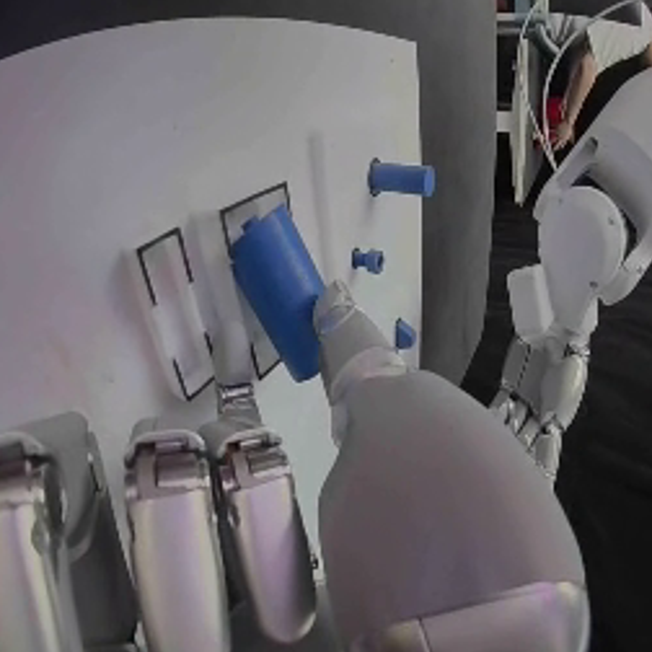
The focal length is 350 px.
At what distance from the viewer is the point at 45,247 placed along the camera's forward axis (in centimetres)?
9.8

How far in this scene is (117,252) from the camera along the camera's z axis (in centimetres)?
12.0

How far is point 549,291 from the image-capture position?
26.8 centimetres

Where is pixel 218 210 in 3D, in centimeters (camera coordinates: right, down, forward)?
(-4.9, -4.4, 15.5)

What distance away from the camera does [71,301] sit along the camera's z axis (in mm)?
108

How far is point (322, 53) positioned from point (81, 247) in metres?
0.160

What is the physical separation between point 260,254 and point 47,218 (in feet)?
0.273

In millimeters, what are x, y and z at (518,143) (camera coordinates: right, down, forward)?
(816, -649, 1302)

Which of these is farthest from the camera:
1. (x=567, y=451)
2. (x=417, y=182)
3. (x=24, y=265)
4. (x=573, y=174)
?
(x=567, y=451)

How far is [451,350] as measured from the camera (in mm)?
542

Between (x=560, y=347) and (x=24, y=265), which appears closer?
(x=24, y=265)

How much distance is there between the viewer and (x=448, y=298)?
482 millimetres

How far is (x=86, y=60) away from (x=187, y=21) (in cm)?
4.7

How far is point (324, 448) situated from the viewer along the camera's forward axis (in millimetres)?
254

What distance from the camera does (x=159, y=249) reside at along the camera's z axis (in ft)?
0.433

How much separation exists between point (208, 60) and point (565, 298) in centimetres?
29.3

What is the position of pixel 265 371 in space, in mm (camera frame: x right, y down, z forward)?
(-32, 19, 183)

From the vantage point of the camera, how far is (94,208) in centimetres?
11.0

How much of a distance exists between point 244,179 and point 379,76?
14.5cm

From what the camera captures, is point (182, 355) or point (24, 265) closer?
point (24, 265)

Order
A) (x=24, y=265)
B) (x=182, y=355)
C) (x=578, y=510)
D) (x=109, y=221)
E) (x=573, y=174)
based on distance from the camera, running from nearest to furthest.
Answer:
(x=24, y=265) → (x=109, y=221) → (x=182, y=355) → (x=573, y=174) → (x=578, y=510)

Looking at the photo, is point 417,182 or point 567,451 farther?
point 567,451

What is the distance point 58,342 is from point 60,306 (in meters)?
0.011
